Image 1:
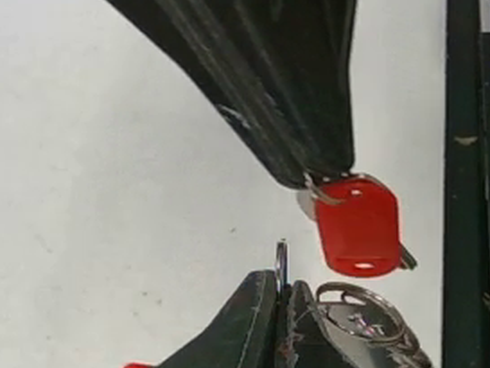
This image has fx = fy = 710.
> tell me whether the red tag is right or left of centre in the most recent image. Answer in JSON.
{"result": "right"}
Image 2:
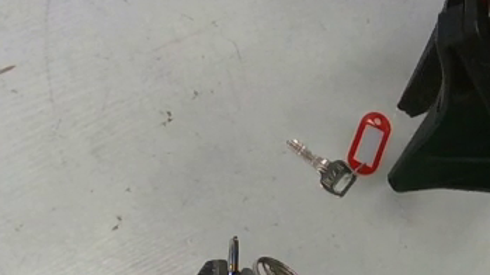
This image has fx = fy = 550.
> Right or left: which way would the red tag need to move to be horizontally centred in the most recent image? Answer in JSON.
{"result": "left"}
